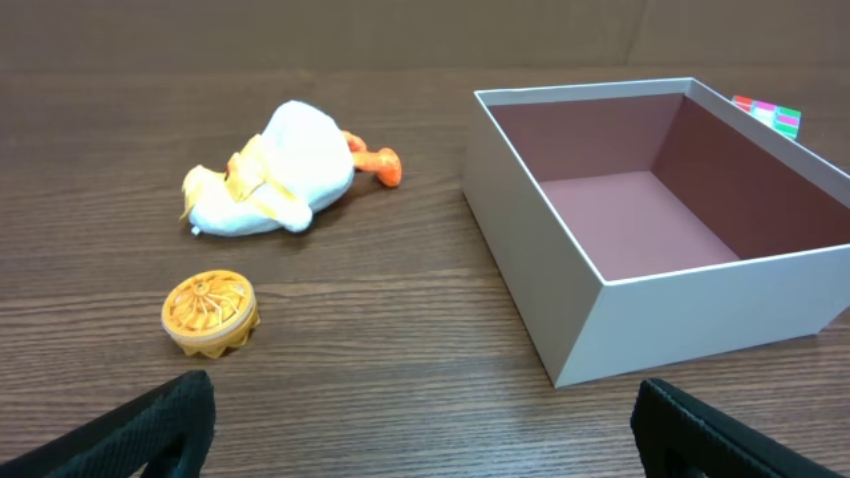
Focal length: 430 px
Q1. Cropping in from just one edge, from which edge, bottom or top, would the round toy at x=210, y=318 survive longer than the duck?
a) top
b) bottom
A1. a)

Q2. Sliding a ruler held flat across the picture from its top edge downward, which of the round toy or the duck does the ruler reach first?
a) the round toy
b) the duck
A2. b)

Q3. To centre the round toy in a zoomed-in view, which direction should the view window pan, right or left?
a) right
b) left
A3. b)

Q4. Suppose someone pokes the round toy so it slides left in the picture; does it go away from the centre or toward the centre of the frame?
a) away from the centre
b) toward the centre
A4. a)

Q5. A card covers exactly one half of the image, left or right. Which half must it be if the duck is showing?
a) left
b) right
A5. b)

